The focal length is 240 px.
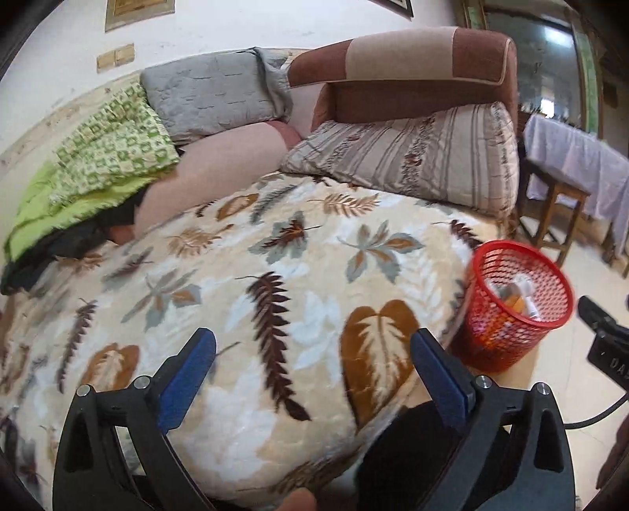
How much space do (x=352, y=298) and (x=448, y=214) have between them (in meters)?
0.32

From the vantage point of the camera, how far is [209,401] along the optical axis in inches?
8.08

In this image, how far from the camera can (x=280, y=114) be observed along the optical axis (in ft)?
2.99

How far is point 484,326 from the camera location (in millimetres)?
299

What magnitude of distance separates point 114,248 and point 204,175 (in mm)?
374

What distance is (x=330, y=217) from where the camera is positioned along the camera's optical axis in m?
0.51

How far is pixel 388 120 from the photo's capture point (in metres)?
0.75

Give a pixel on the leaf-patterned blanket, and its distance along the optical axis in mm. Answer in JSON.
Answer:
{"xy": [244, 298], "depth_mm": 336}

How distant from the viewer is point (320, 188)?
0.62 m

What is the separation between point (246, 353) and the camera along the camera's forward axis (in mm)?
255

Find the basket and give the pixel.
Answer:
(518, 310)

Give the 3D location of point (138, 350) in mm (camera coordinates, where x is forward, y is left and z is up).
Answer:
(255, 244, -123)

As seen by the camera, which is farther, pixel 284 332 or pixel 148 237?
pixel 148 237

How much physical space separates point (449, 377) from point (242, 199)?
0.69 meters

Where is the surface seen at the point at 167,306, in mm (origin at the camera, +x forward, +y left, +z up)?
(330, 231, -71)

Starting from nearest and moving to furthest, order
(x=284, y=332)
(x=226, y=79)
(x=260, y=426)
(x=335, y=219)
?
1. (x=260, y=426)
2. (x=284, y=332)
3. (x=335, y=219)
4. (x=226, y=79)

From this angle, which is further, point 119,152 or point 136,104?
point 136,104

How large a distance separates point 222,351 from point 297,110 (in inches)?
38.96

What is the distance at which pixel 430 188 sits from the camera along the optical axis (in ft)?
1.67
